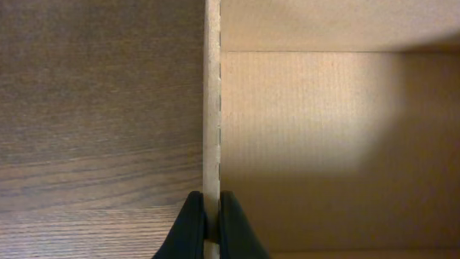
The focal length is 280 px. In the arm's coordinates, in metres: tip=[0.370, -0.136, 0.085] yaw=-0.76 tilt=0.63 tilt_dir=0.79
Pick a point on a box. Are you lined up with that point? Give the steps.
Box: at (346, 97)
Where the gripper would land if lowered vertically: (211, 179)
Gap right in the image ≈ 0.096 m
Gap up in the image ≈ 0.058 m
Image right, in the arm's axes = (cos(yaw), sin(yaw)) = (cos(-0.76), sin(-0.76)) = (0.725, -0.689)
Image up, in the arm's axes = (-sin(yaw), cos(yaw)) = (0.689, 0.725)
Move = gap right × image right + gap up × image up = 0.096 × (0.725, -0.689) + 0.058 × (0.689, 0.725) = (0.110, -0.024) m
Goal = tip + move = (0.370, -0.136) + (0.110, -0.024) = (0.480, -0.160) m
Length of the move = √(0.110² + (-0.024)²) = 0.113 m
Lined up (within 0.02 m)? 0.113 ≥ 0.02, so no
